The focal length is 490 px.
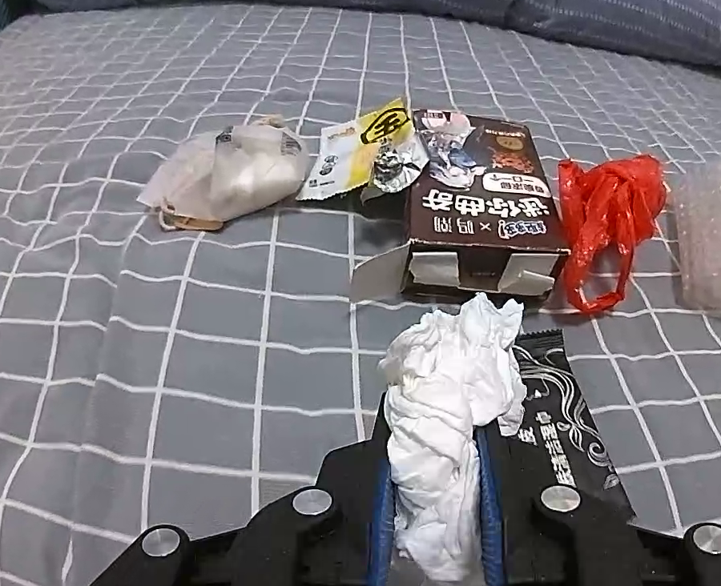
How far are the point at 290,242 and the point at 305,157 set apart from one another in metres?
0.065

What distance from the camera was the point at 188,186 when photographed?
1.020 ft

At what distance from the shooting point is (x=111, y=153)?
0.377 metres

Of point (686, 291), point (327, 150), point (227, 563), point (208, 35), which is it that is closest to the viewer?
point (227, 563)

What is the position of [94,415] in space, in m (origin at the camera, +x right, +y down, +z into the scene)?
(-0.131, 0.058, 0.210)

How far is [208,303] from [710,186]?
0.370 metres

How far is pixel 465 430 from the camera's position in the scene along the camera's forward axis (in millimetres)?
94

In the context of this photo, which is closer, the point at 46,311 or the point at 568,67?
the point at 46,311

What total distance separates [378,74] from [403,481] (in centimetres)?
52.8

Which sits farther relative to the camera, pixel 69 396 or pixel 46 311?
pixel 46 311

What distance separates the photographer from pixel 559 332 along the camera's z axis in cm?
26.4

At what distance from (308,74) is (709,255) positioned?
0.447 metres

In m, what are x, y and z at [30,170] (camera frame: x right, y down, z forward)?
(-0.302, -0.107, 0.362)

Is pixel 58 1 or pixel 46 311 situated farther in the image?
pixel 58 1

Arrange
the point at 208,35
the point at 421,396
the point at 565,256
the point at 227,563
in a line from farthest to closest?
the point at 208,35 → the point at 565,256 → the point at 421,396 → the point at 227,563

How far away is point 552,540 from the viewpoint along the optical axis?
6.5 cm

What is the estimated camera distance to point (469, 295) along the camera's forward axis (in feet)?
0.945

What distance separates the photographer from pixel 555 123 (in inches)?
18.68

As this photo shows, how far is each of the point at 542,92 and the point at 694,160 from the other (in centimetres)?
20.6

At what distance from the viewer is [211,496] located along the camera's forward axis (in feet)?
0.634

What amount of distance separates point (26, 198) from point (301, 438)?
312 millimetres

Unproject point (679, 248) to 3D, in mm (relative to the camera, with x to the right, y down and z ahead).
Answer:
(239, -34, 314)

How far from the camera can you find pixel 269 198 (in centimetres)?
31.7
